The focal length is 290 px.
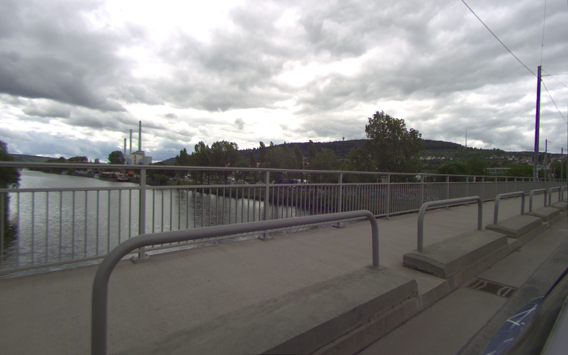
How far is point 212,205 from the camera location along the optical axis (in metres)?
4.92

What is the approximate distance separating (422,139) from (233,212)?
3310 inches

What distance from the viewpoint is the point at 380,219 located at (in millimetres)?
8172

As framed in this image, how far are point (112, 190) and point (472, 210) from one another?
37.5 ft

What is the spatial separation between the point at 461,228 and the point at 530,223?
189 cm

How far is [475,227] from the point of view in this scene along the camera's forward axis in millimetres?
7420

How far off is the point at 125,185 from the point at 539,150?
32.9m

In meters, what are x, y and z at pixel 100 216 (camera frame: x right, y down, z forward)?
(-2.34, 0.53, 3.83)

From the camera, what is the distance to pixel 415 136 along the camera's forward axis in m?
79.9

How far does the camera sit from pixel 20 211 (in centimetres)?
338

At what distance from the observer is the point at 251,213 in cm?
536

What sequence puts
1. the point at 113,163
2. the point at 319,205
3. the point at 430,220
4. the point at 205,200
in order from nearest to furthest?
the point at 113,163
the point at 205,200
the point at 319,205
the point at 430,220

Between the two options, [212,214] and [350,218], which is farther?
[350,218]

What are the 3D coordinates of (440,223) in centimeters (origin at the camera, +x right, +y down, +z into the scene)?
(427, 127, 785)

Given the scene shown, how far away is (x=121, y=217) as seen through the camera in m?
3.98

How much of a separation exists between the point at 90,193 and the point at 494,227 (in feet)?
26.7

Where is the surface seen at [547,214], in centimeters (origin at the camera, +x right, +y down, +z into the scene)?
(845, 123, 929)

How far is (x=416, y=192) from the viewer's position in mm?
9637

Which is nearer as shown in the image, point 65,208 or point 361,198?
point 65,208

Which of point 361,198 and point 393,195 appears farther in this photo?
point 393,195

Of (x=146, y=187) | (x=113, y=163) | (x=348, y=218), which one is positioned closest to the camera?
(x=113, y=163)

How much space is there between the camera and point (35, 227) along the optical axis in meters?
3.42

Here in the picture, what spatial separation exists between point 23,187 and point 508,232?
892 cm
